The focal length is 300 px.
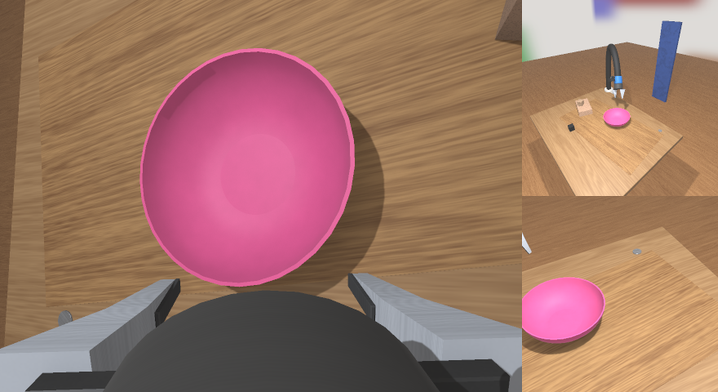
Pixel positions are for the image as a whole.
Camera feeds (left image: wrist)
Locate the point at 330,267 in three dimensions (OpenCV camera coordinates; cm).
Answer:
(6.0, 6.2, 26.4)

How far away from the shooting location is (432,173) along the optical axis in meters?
0.239

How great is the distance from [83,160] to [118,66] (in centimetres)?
13.1

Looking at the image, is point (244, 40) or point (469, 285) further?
point (244, 40)

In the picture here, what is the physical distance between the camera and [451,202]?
23.2 centimetres

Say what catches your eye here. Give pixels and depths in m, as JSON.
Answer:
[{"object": "bowl", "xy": [247, 166], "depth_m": 0.300}, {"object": "coin", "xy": [65, 317], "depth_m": 0.386}]

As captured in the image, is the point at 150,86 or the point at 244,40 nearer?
the point at 244,40

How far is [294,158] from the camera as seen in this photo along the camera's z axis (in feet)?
0.924

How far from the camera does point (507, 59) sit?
0.227 meters

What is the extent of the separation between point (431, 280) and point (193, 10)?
0.369 meters

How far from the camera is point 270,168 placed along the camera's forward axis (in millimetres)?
290

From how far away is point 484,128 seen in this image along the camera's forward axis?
229 mm

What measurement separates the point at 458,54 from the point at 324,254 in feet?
0.637

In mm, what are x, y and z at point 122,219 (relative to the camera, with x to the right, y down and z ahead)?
(-167, 28, 364)

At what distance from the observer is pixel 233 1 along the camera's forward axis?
330 millimetres

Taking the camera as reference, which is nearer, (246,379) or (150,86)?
(246,379)

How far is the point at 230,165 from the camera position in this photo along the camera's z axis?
308 mm

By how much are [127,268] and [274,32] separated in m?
0.306
